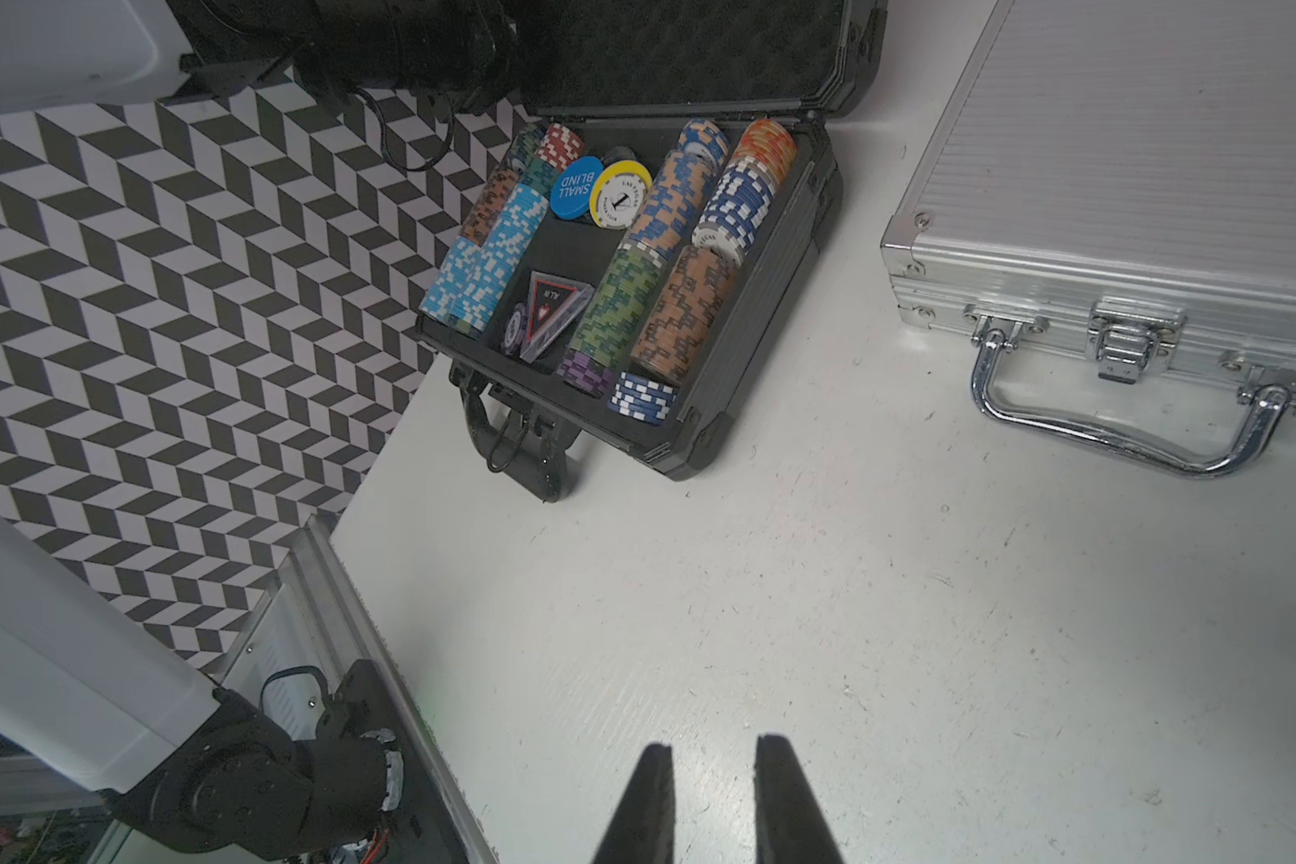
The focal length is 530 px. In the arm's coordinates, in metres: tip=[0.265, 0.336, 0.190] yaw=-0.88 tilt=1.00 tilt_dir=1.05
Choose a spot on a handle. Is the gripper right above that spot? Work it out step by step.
Handle: at (1268, 403)
Going straight down, the gripper lands at: (863, 739)
Offset right in the picture ≈ 0.162 m
Offset up in the picture ≈ 0.105 m
Picture right, in the arm's axes = (cos(yaw), sin(yaw)) = (cos(-0.88), sin(-0.88)) = (0.637, -0.771)
Picture up, in the arm's axes = (-sin(yaw), cos(yaw)) = (0.771, 0.637)
Move = offset right · picture right + offset up · picture up = 0.162 · (0.637, -0.771) + 0.105 · (0.771, 0.637) = (0.184, -0.058) m
Target = tip + move = (0.265, 0.336) + (0.184, -0.058) = (0.449, 0.278) m
Distance to move = √(0.184² + (-0.058)²) = 0.193 m
Lined up (within 0.02 m)? 0.193 ≥ 0.02, so no
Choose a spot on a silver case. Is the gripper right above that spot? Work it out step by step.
Silver case: at (1162, 160)
Going straight down, the gripper lands at: (863, 739)
Offset right in the picture ≈ 0.146 m
Offset up in the picture ≈ 0.183 m
Picture right, in the arm's axes = (cos(yaw), sin(yaw)) = (cos(-0.88), sin(-0.88)) = (0.637, -0.771)
Picture up, in the arm's axes = (-sin(yaw), cos(yaw)) = (0.771, 0.637)
Move = offset right · picture right + offset up · picture up = 0.146 · (0.637, -0.771) + 0.183 · (0.771, 0.637) = (0.234, 0.004) m
Target = tip + move = (0.265, 0.336) + (0.234, 0.004) = (0.499, 0.340) m
Distance to move = √(0.234² + 0.004²) = 0.234 m
Lined up (within 0.02 m)? 0.234 ≥ 0.02, so no
